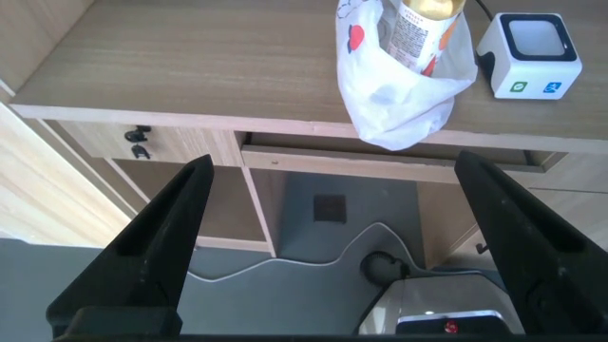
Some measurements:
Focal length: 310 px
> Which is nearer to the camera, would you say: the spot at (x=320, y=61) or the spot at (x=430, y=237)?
spot at (x=320, y=61)
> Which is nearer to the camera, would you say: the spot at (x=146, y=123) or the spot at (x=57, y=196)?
spot at (x=146, y=123)
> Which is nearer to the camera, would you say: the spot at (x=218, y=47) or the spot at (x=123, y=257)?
spot at (x=123, y=257)
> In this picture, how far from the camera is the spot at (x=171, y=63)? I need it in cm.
48.8
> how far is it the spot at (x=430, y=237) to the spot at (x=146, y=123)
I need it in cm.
85.3
